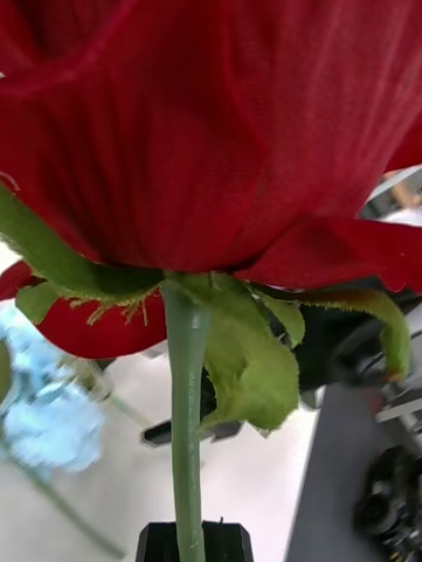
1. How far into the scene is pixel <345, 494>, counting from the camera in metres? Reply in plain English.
It's about 2.10 m away.
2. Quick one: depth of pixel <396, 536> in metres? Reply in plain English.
Pixel <396, 536> sits about 2.01 m away.
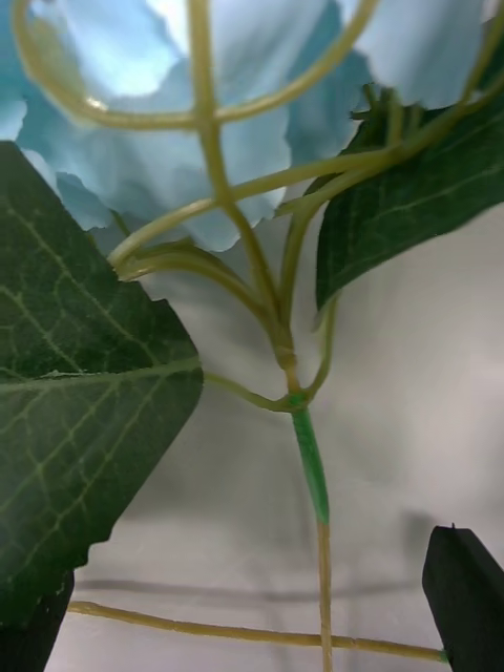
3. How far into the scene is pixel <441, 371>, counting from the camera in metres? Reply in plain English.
It's about 0.11 m away.
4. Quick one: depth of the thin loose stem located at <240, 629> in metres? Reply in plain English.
The thin loose stem located at <240, 629> sits about 0.13 m away.
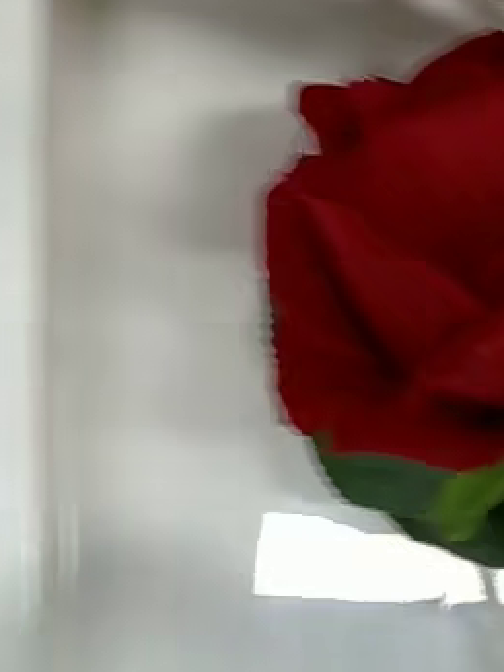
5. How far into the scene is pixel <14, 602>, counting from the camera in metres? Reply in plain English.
It's about 0.19 m away.
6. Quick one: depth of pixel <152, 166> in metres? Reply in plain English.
Pixel <152, 166> sits about 0.17 m away.
